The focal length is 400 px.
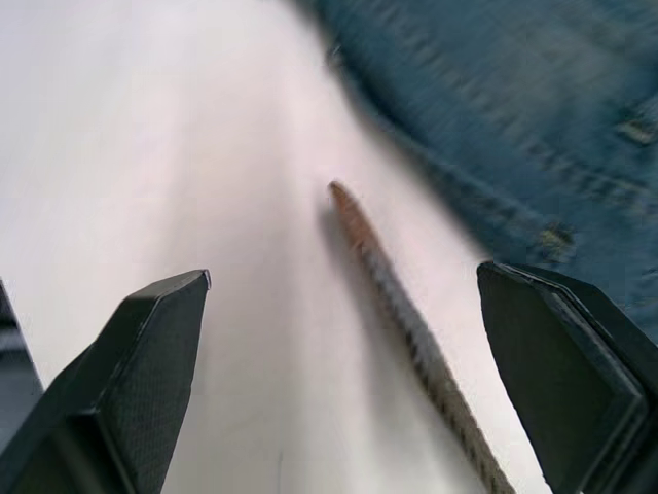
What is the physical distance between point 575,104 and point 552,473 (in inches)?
6.95

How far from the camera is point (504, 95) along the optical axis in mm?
189

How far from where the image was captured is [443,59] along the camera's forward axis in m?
0.194

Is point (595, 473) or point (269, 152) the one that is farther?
point (269, 152)

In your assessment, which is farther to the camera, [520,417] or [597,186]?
[597,186]

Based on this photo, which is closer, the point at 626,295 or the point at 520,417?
the point at 520,417

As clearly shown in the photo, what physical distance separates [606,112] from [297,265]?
0.524ft

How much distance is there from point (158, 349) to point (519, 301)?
68 millimetres

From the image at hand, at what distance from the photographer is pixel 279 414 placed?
6.45 inches

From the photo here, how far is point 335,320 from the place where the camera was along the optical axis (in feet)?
0.582

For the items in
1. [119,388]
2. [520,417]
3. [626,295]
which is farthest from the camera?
[626,295]

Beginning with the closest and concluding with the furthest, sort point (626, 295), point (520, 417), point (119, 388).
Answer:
1. point (119, 388)
2. point (520, 417)
3. point (626, 295)

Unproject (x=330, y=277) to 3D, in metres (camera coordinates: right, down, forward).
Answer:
(0.000, 0.015, 0.184)

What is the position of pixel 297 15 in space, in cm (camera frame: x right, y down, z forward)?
(-1.8, -13.0, 22.7)

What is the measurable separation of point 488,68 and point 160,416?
0.651 ft

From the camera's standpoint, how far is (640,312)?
0.160 metres

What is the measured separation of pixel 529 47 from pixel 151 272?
0.212 metres

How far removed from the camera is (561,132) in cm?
18.3

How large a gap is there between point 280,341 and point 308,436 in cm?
4.0

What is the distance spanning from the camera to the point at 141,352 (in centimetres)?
6.4

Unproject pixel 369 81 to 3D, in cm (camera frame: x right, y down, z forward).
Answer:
(2.0, -8.3, 20.4)

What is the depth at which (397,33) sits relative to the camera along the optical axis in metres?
0.199

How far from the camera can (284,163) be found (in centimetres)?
20.1
